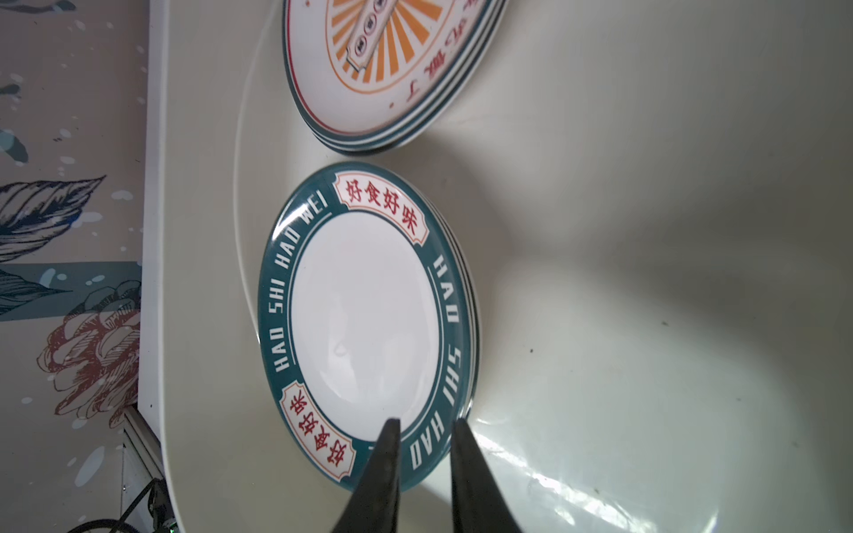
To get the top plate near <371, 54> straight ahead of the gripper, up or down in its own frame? Up
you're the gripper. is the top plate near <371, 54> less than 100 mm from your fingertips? No
